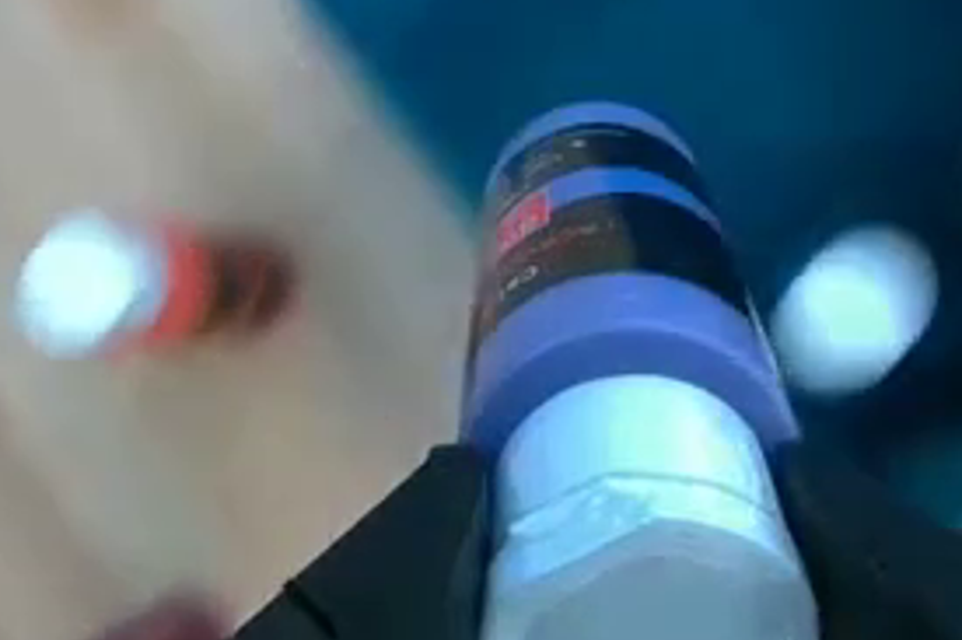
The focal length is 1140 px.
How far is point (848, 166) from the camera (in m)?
0.33
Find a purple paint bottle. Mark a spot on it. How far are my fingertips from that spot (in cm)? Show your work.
Where the fingertips would meet: at (658, 504), depth ≈ 10.9 cm
Purple paint bottle: at (617, 445), depth ≈ 9.0 cm
Ahead = object depth − fingertip depth = 9.0 − 10.9 = -1.9 cm
Right of the fingertips ≈ -0.5 cm
Down from the fingertips ≈ -0.8 cm
Total distance = √(ahead² + right² + down²) = √((-1.9)² + (-0.5)² + (-0.8)²) = 2.1 cm
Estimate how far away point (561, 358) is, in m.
0.10
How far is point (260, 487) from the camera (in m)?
0.36
